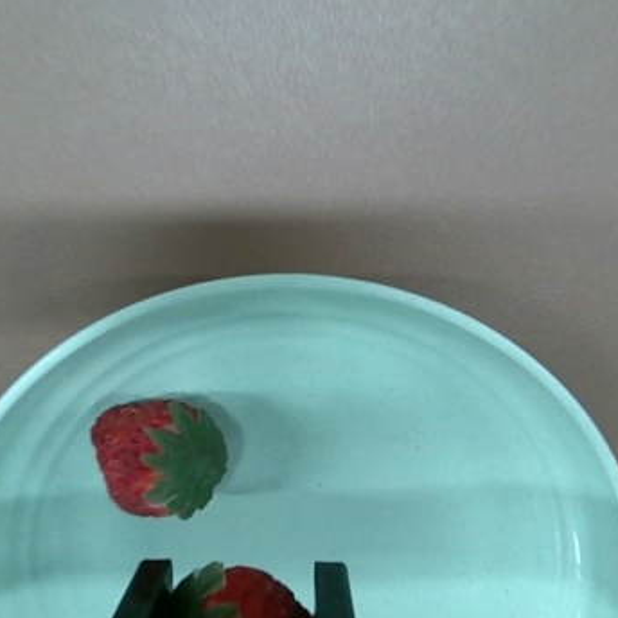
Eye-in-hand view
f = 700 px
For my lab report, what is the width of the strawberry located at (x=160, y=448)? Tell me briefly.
Roughly 3.4 centimetres.
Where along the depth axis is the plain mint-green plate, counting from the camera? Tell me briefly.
20.2 centimetres, roughly.
